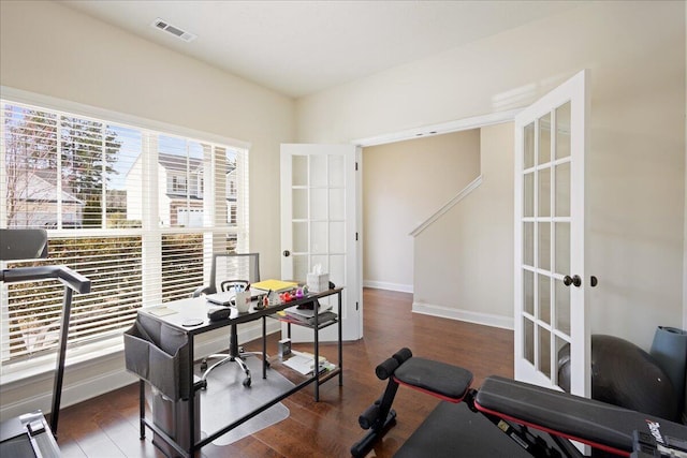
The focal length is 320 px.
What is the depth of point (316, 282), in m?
2.457
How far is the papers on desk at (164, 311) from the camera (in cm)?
188.1
